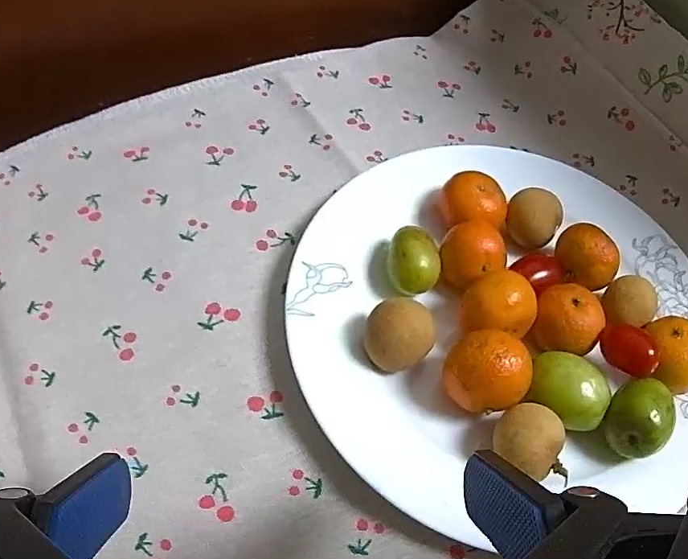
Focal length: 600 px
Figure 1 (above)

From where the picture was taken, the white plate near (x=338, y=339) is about 237 mm away.
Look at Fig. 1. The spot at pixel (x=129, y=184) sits 293 mm from the camera.
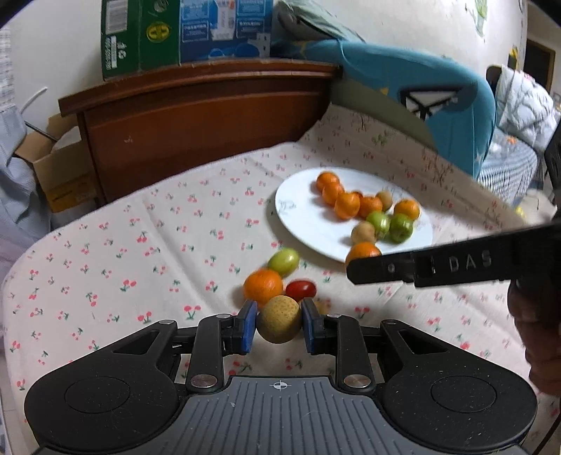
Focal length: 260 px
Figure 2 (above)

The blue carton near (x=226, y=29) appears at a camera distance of 456 mm.
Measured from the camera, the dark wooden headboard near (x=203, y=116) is 372 mm away.
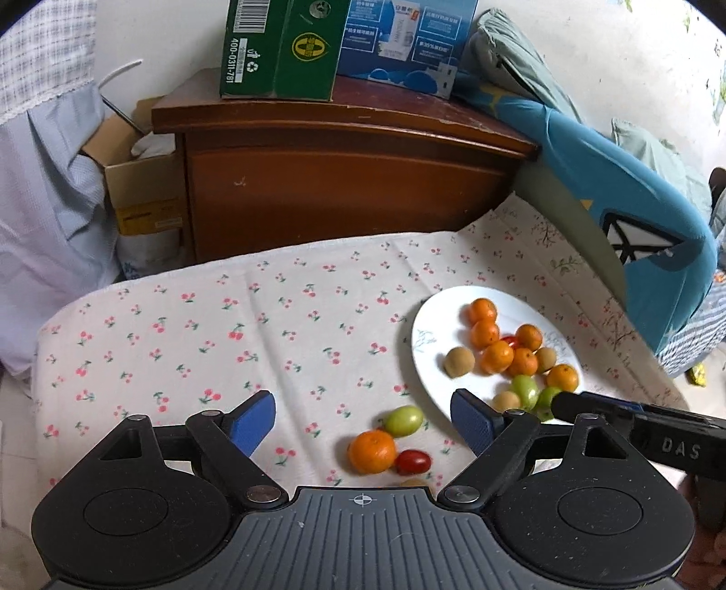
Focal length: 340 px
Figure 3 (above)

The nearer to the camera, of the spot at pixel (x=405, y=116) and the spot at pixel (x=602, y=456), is the spot at pixel (x=602, y=456).
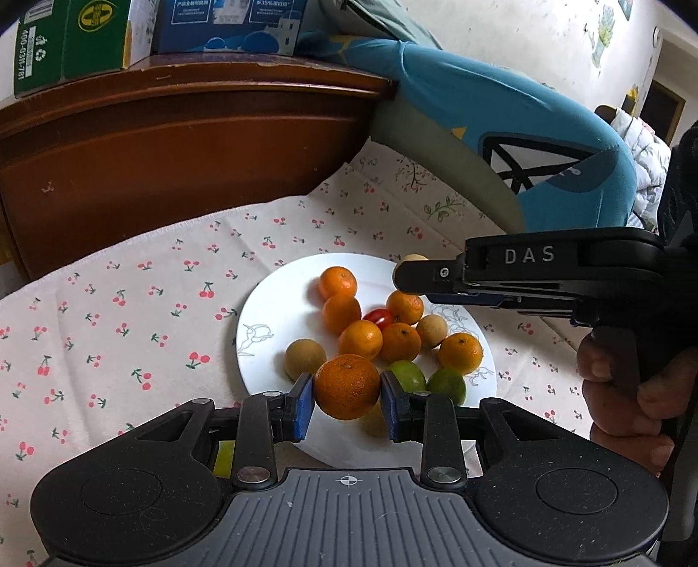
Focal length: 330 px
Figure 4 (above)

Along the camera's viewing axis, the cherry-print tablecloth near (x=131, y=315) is 213 mm out.
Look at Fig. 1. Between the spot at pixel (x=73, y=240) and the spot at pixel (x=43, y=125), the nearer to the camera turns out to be the spot at pixel (x=73, y=240).
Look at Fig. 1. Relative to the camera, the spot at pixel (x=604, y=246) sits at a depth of 250 mm.
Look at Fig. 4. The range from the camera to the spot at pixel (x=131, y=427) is 158 mm.
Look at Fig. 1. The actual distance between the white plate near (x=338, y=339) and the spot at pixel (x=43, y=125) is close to 262 mm.
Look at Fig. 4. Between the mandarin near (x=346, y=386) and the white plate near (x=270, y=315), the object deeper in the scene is the white plate.
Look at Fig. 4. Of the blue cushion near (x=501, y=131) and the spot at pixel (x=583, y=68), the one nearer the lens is the blue cushion near (x=501, y=131).
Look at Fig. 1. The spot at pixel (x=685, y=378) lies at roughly 217 mm from the camera.
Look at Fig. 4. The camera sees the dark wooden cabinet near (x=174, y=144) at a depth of 263 mm.
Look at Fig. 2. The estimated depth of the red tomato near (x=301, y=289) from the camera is 219 mm.
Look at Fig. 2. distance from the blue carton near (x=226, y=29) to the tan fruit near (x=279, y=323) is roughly 645 mm
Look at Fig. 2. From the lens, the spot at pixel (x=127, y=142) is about 328 mm away.
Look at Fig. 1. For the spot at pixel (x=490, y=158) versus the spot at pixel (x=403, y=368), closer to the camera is the spot at pixel (x=403, y=368).
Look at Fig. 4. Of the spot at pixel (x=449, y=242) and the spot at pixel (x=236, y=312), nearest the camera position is the spot at pixel (x=236, y=312).
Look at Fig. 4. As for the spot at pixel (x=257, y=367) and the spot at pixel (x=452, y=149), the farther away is the spot at pixel (x=452, y=149).
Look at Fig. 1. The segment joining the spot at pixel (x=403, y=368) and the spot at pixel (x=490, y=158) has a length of 134 mm.
